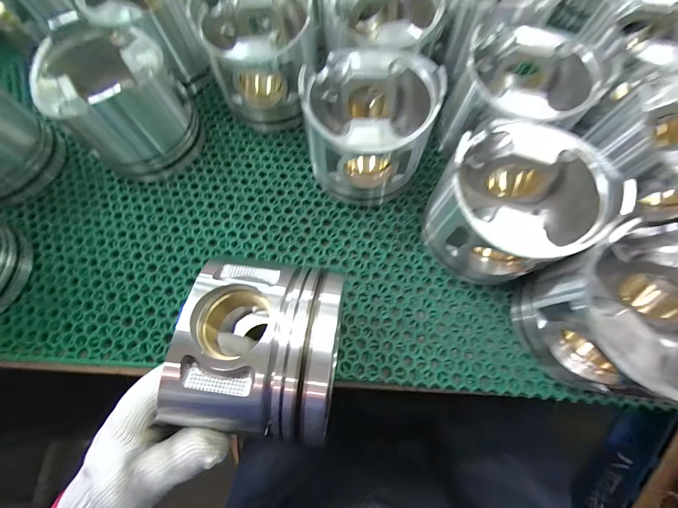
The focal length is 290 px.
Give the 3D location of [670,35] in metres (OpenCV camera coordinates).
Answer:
(0.327, -0.215, 0.287)

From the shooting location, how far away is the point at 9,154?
0.30 m

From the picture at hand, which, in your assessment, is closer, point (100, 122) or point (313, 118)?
point (313, 118)

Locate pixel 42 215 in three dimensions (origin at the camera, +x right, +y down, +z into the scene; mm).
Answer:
(-311, -41, 307)

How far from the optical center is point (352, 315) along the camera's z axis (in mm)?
268

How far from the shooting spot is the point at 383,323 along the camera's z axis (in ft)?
0.87

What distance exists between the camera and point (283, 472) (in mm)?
349

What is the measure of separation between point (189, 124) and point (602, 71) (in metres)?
0.38

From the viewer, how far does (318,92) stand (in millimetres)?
266

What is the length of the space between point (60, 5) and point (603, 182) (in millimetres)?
611

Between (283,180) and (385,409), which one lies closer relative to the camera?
(283,180)

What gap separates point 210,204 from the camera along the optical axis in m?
0.31

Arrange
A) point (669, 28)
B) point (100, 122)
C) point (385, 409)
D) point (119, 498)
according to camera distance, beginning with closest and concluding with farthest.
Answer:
point (119, 498)
point (100, 122)
point (669, 28)
point (385, 409)

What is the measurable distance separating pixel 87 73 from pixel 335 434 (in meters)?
0.48

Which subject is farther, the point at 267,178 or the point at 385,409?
the point at 385,409

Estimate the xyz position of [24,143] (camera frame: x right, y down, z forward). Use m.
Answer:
(-0.320, -0.113, 0.299)

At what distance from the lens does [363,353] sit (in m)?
0.26

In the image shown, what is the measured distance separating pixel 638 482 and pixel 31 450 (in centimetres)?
141.4

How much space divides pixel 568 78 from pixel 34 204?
1.776ft

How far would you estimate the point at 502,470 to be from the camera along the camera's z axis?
1.172 feet

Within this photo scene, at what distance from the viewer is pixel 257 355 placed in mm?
151

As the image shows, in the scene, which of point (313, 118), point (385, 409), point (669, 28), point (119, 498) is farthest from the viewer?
point (385, 409)

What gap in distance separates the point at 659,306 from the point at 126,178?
19.42 inches
